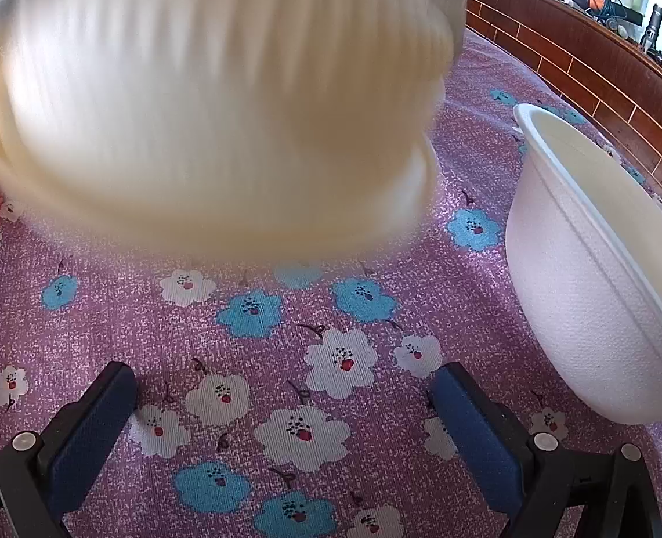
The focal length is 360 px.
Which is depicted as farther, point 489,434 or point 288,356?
point 288,356

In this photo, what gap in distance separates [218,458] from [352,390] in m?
0.049

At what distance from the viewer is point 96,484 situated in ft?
0.267

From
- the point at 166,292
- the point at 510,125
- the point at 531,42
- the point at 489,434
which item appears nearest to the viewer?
the point at 489,434

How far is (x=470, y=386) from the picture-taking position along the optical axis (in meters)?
0.097

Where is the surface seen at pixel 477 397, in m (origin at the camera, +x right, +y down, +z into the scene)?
(0.043, 0.036, 0.092)

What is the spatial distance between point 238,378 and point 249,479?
35 mm

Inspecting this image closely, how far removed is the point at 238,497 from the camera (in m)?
0.090

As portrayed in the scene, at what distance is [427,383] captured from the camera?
0.389 ft

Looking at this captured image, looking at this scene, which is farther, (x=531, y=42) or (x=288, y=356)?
(x=531, y=42)

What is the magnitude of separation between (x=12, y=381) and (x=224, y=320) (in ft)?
0.313

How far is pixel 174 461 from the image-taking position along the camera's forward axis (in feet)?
0.305

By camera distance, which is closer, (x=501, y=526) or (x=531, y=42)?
(x=501, y=526)

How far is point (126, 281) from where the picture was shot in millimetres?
128

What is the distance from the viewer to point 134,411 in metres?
0.099

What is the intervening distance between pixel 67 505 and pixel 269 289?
0.101m

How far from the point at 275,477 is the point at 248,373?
0.037m

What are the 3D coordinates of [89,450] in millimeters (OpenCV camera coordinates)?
(-60, 48, 67)

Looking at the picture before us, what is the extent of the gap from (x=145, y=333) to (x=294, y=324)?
2.19 inches

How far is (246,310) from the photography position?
0.418 ft

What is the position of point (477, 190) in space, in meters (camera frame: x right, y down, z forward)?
(0.081, -0.042, 0.180)

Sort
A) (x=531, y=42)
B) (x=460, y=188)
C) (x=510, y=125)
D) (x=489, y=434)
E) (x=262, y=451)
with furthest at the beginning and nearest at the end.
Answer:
(x=531, y=42), (x=510, y=125), (x=460, y=188), (x=262, y=451), (x=489, y=434)

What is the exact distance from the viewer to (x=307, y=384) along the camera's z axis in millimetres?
114
